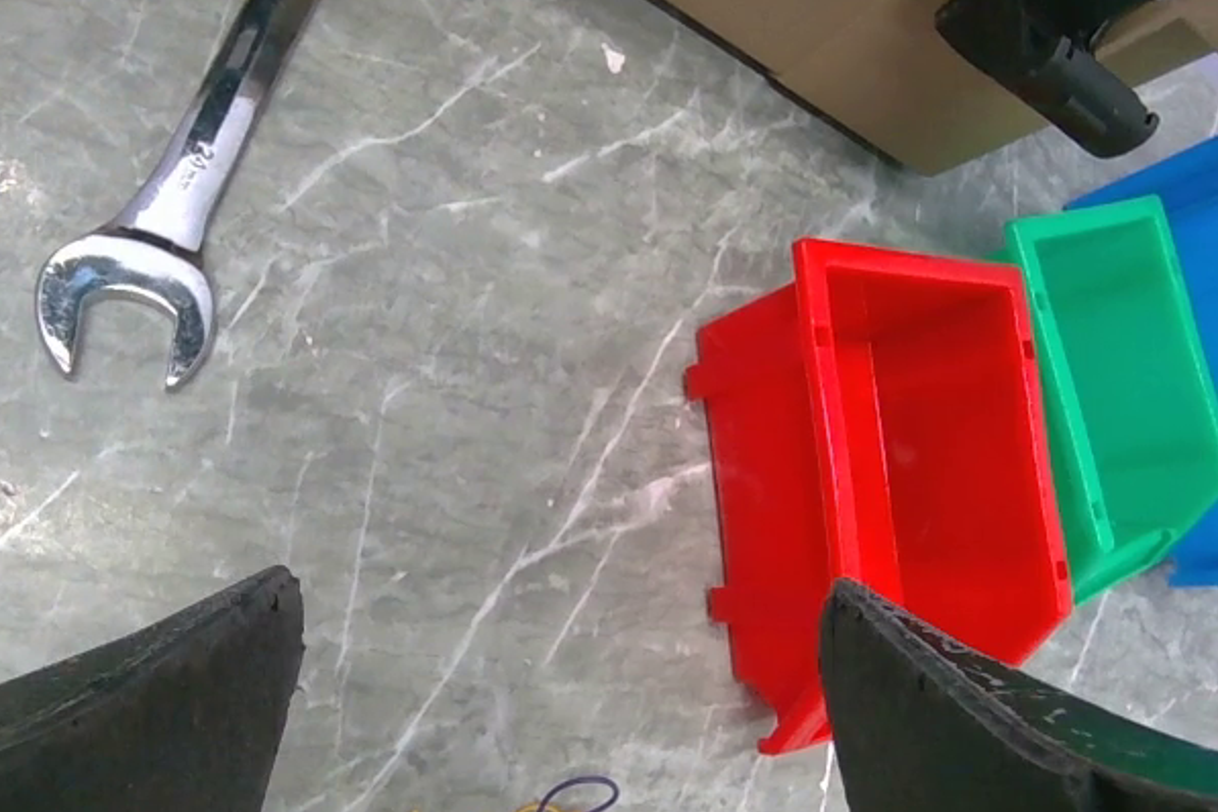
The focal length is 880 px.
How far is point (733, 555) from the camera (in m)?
0.354
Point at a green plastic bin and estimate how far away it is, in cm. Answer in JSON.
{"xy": [1141, 453], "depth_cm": 44.3}
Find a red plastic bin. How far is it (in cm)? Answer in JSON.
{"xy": [866, 386], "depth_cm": 40.9}
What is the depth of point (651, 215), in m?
0.366
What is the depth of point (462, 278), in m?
0.321
